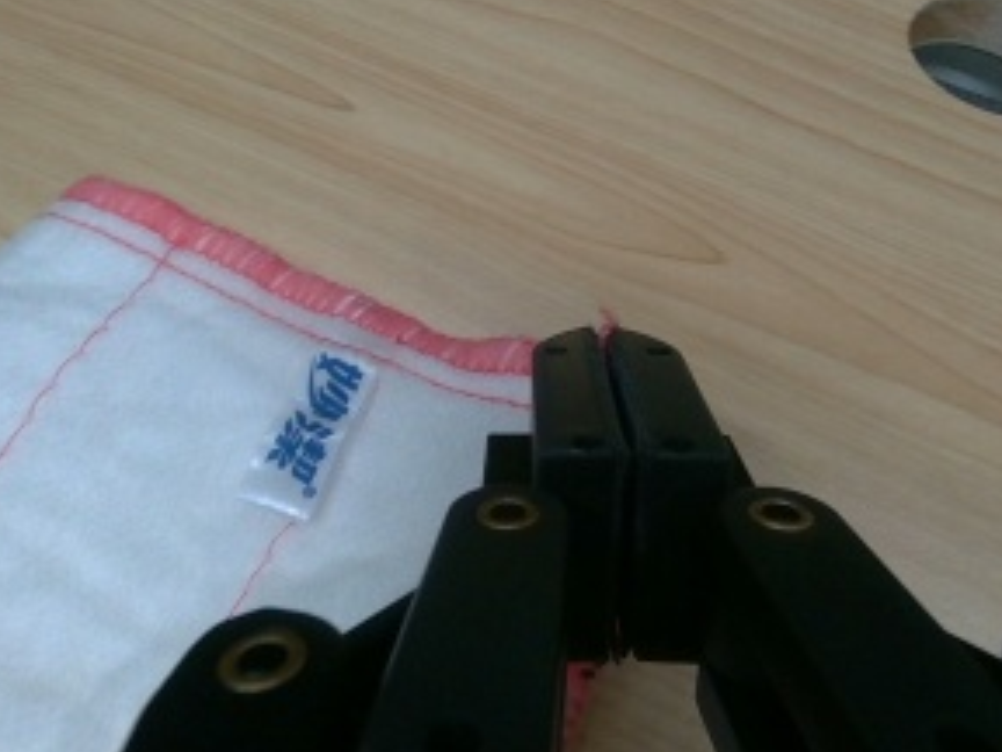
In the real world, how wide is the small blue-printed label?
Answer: Approx. 1.2 centimeters.
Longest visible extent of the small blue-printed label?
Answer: Approx. 3.2 centimeters.
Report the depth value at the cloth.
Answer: Approx. 13.4 centimeters.
